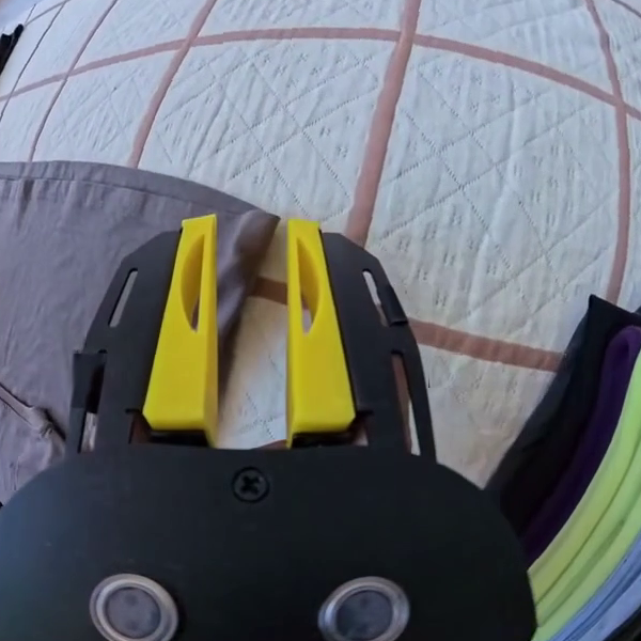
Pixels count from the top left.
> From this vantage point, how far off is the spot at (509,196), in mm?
It's about 131 mm away.
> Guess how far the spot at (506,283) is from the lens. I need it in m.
The spot at (506,283) sits about 0.137 m away.
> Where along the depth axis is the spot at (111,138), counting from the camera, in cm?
Maybe 15.6 cm.
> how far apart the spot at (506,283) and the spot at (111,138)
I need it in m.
Close to 0.274 m.
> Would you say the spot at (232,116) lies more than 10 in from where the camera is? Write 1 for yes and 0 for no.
0
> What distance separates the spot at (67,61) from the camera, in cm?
Close to 15.4 cm.
